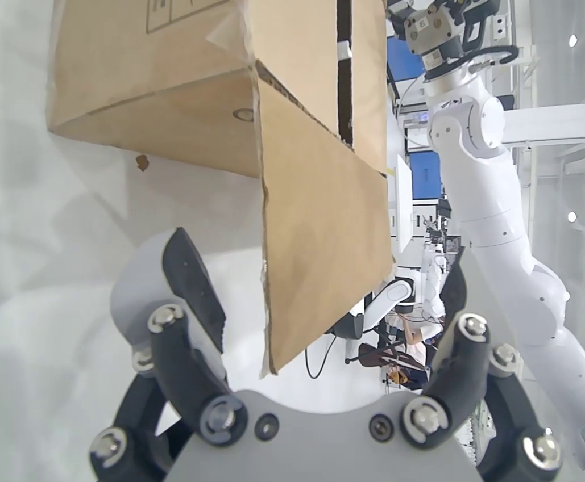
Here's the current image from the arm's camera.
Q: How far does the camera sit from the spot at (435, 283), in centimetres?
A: 176.8cm, roughly.
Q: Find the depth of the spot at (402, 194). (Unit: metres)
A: It's roughly 1.754m from the lens.
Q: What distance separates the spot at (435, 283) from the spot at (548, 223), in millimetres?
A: 5262mm or so.
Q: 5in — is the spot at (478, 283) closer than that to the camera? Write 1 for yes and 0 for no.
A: 1
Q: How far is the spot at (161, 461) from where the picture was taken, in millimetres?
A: It's 73mm away.
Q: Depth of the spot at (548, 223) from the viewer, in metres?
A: It's about 4.834m away.
